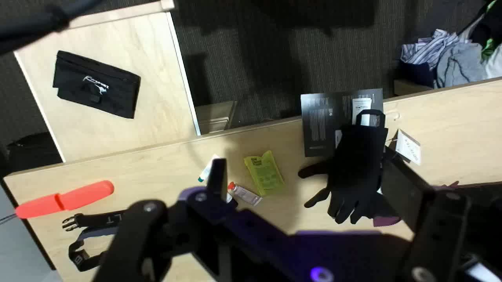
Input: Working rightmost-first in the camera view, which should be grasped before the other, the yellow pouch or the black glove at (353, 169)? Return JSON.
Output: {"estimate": "the black glove"}
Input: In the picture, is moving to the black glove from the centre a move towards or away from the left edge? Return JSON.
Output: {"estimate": "away from"}
